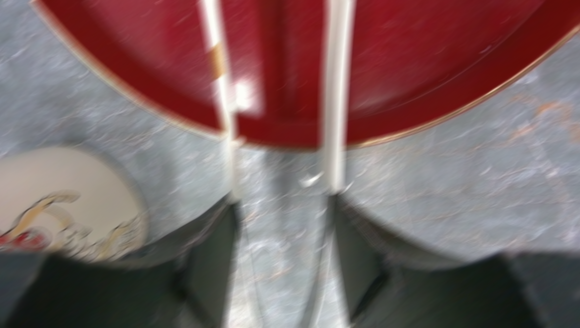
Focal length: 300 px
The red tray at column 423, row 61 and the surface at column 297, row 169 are 0.09 metres apart.
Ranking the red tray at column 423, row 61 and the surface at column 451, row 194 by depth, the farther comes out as the surface at column 451, row 194.
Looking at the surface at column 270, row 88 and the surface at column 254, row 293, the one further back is the surface at column 254, row 293.
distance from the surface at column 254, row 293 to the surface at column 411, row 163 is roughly 0.14 metres
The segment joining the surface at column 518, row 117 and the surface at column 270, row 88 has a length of 0.14 metres.
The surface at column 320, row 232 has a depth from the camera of 0.19 metres.
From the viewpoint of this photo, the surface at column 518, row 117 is 0.16 metres away.
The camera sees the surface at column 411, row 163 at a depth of 0.17 metres.
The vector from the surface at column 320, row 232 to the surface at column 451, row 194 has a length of 0.08 metres.
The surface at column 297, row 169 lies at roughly 0.18 metres from the camera.
